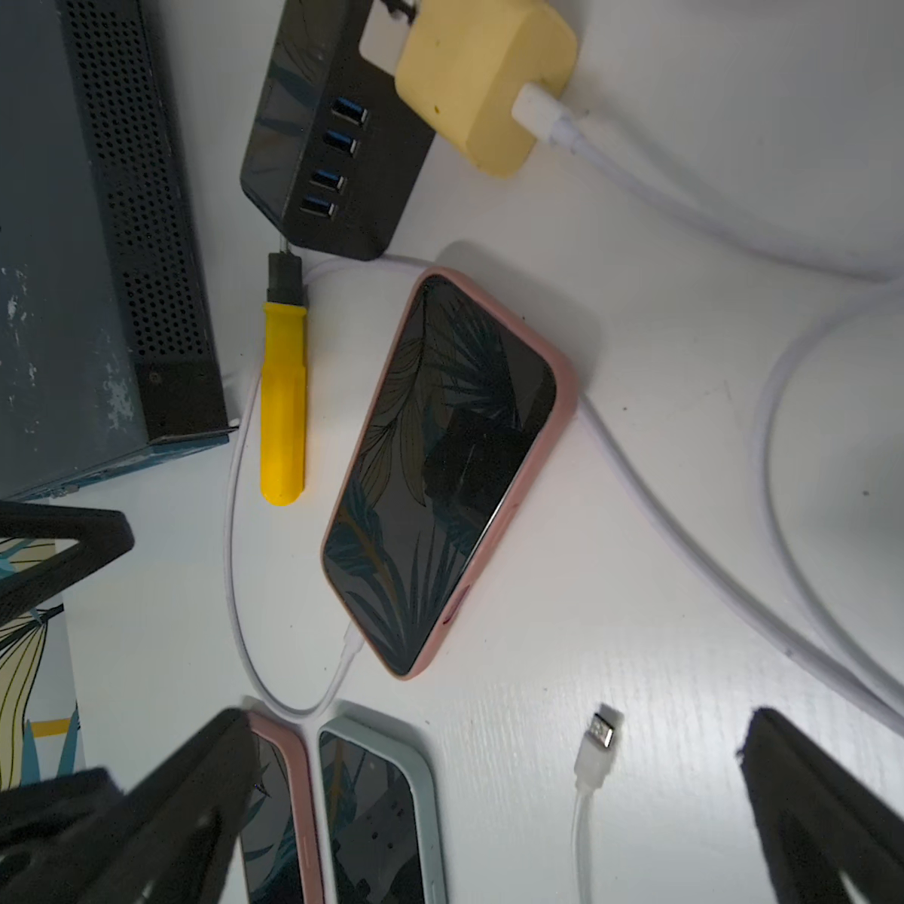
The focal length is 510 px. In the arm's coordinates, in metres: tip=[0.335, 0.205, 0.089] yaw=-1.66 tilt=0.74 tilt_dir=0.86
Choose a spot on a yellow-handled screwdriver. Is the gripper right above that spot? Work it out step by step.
Yellow-handled screwdriver: at (283, 368)
Going straight down, the gripper lands at: (651, 608)
Offset right in the picture ≈ -0.175 m
Offset up in the picture ≈ 0.075 m
Picture right, in the arm's axes = (cos(yaw), sin(yaw)) = (cos(-1.66), sin(-1.66)) = (-0.089, -0.996)
Picture up, in the arm's axes = (-sin(yaw), cos(yaw)) = (0.996, -0.089)
Move = offset right · picture right + offset up · picture up = -0.175 · (-0.089, -0.996) + 0.075 · (0.996, -0.089) = (0.090, 0.168) m
Goal = tip + move = (0.335, 0.205) + (0.090, 0.168) = (0.425, 0.373) m
Length of the move = √(0.090² + 0.168²) = 0.191 m
Lined up (within 0.02 m)? 0.191 ≥ 0.02, so no
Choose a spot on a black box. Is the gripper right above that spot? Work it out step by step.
Black box: at (62, 215)
Going straight down, the gripper lands at: (651, 608)
Offset right in the picture ≈ -0.343 m
Offset up in the picture ≈ 0.164 m
Picture right, in the arm's axes = (cos(yaw), sin(yaw)) = (cos(-1.66), sin(-1.66)) = (-0.089, -0.996)
Picture up, in the arm's axes = (-sin(yaw), cos(yaw)) = (0.996, -0.089)
Move = offset right · picture right + offset up · picture up = -0.343 · (-0.089, -0.996) + 0.164 · (0.996, -0.089) = (0.194, 0.327) m
Goal = tip + move = (0.335, 0.205) + (0.194, 0.327) = (0.529, 0.532) m
Length of the move = √(0.194² + 0.327²) = 0.380 m
Lined up (within 0.02 m)? 0.380 ≥ 0.02, so no
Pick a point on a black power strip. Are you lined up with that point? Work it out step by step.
Black power strip: at (338, 142)
Going straight down, the gripper lands at: (651, 608)
Offset right in the picture ≈ -0.098 m
Offset up in the picture ≈ 0.142 m
Picture right, in the arm's axes = (cos(yaw), sin(yaw)) = (cos(-1.66), sin(-1.66)) = (-0.089, -0.996)
Picture up, in the arm's axes = (-sin(yaw), cos(yaw)) = (0.996, -0.089)
Move = offset right · picture right + offset up · picture up = -0.098 · (-0.089, -0.996) + 0.142 · (0.996, -0.089) = (0.150, 0.085) m
Goal = tip + move = (0.335, 0.205) + (0.150, 0.085) = (0.485, 0.290) m
Length of the move = √(0.150² + 0.085²) = 0.172 m
Lined up (within 0.02 m)? 0.172 ≥ 0.02, so no
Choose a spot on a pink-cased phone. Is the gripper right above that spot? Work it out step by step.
Pink-cased phone: at (278, 736)
Going straight down, the gripper lands at: (651, 608)
Offset right in the picture ≈ -0.210 m
Offset up in the picture ≈ -0.116 m
Picture right, in the arm's axes = (cos(yaw), sin(yaw)) = (cos(-1.66), sin(-1.66)) = (-0.089, -0.996)
Picture up, in the arm's axes = (-sin(yaw), cos(yaw)) = (0.996, -0.089)
Move = offset right · picture right + offset up · picture up = -0.210 · (-0.089, -0.996) + (-0.116) · (0.996, -0.089) = (-0.097, 0.219) m
Goal = tip + move = (0.335, 0.205) + (-0.097, 0.219) = (0.238, 0.424) m
Length of the move = √((-0.097)² + 0.219²) = 0.240 m
Lined up (within 0.02 m)? 0.240 ≥ 0.02, so no
